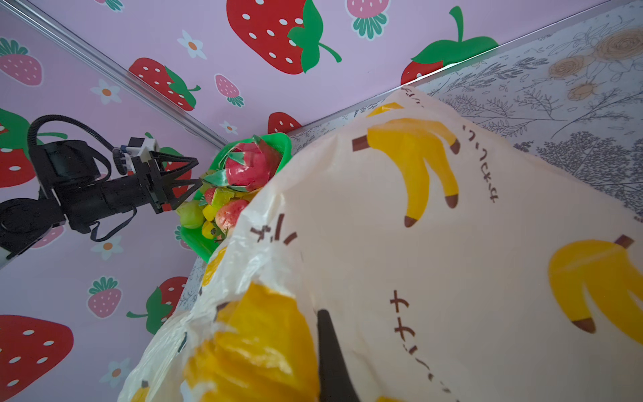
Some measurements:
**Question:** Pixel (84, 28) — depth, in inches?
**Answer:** ~21.4 in.

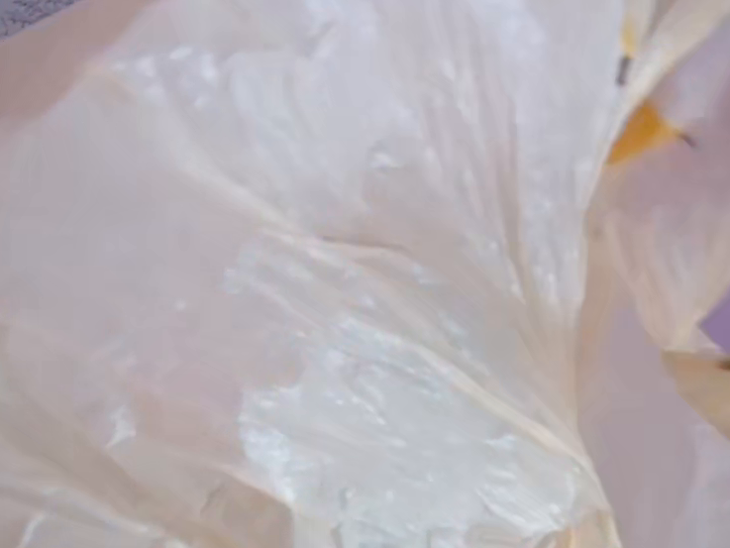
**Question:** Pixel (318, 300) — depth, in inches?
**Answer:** ~4.2 in.

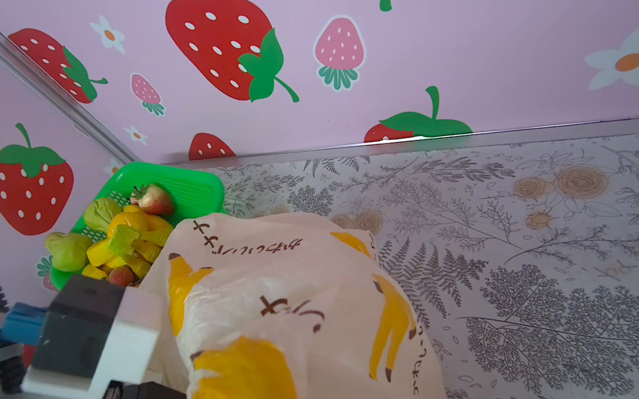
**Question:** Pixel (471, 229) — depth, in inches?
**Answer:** ~15.0 in.

